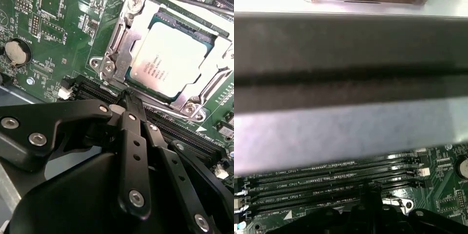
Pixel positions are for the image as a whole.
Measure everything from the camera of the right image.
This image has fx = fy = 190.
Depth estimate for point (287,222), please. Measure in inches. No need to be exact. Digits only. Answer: 6
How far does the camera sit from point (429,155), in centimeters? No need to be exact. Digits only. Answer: 19
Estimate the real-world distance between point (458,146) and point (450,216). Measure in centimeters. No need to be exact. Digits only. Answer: 7
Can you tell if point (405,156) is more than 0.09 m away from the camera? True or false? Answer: True.
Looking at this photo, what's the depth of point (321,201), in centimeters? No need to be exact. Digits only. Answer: 16
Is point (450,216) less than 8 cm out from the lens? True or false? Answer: False.
